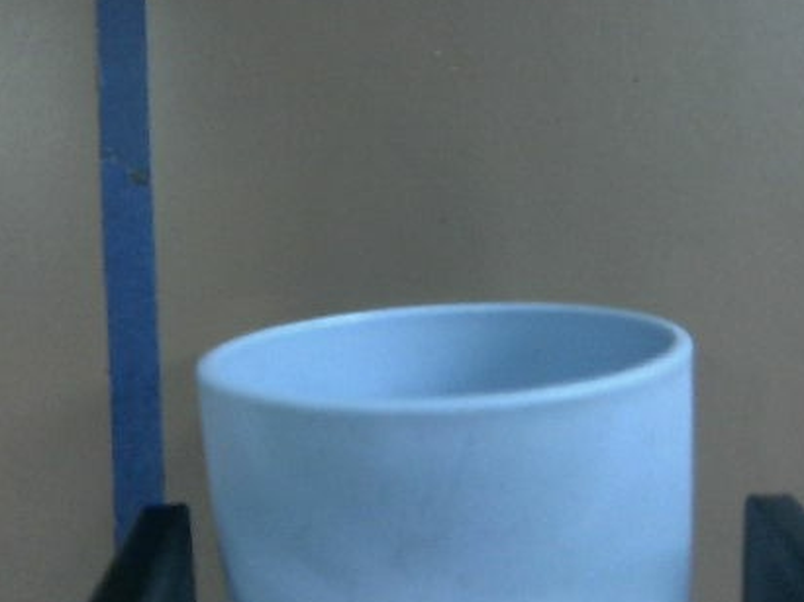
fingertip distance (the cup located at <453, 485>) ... 3.1cm
